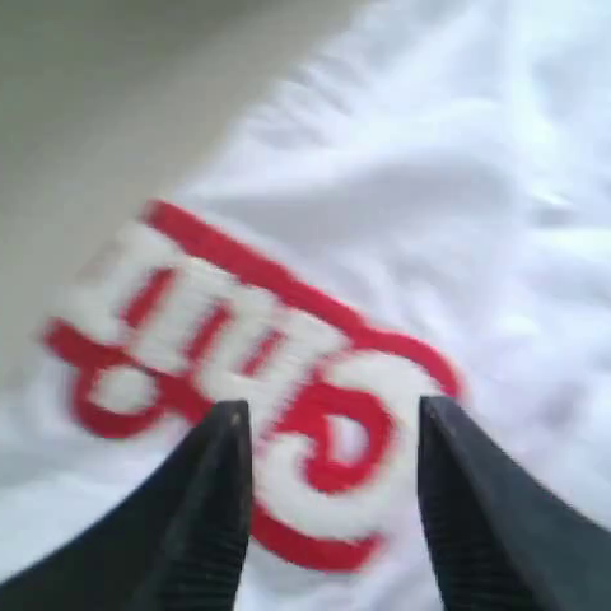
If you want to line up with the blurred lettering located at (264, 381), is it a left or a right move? Easy: left.
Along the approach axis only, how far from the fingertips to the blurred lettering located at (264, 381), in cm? About 11.6 centimetres, forward only.
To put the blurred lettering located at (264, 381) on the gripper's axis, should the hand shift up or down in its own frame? Shift down.
